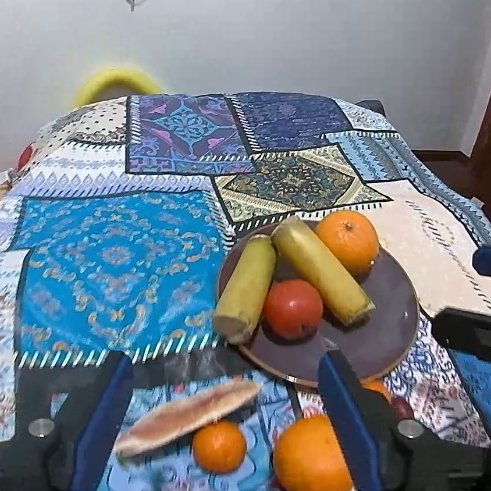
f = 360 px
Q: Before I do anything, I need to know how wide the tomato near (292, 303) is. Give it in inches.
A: 1.9 inches
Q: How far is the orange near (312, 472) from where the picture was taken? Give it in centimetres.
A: 18.7 centimetres
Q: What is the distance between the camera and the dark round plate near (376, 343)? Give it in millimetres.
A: 300 millimetres
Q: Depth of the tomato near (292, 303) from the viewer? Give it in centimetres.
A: 28.3 centimetres
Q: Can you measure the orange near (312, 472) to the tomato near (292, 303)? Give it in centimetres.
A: 13.5 centimetres
